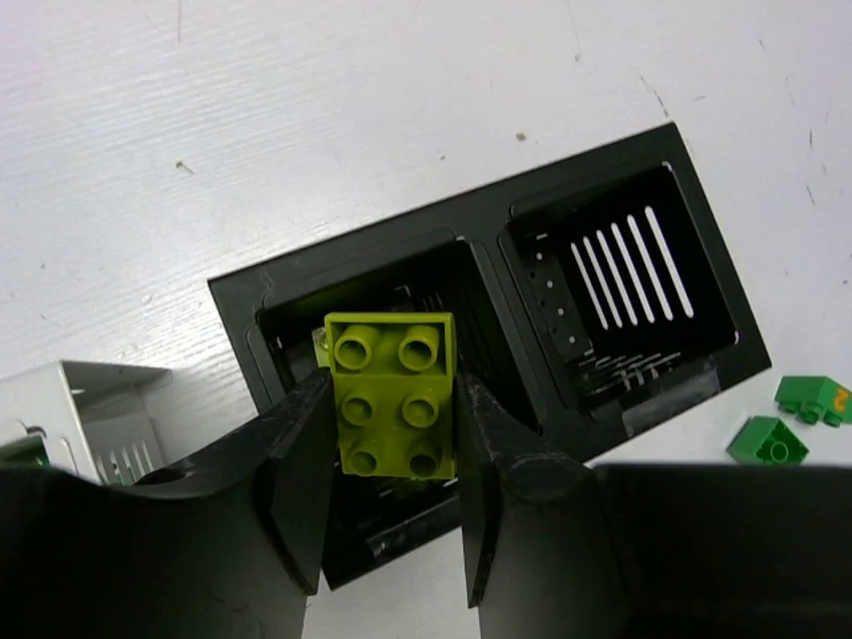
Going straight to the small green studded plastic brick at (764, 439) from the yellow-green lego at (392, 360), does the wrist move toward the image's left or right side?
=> right
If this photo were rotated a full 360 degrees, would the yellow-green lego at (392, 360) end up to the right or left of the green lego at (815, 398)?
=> left
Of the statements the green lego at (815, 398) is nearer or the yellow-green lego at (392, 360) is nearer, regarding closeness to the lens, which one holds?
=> the yellow-green lego is nearer
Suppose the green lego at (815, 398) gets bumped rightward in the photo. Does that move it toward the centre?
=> no
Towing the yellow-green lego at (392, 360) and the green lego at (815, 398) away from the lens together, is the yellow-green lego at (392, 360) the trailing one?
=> yes
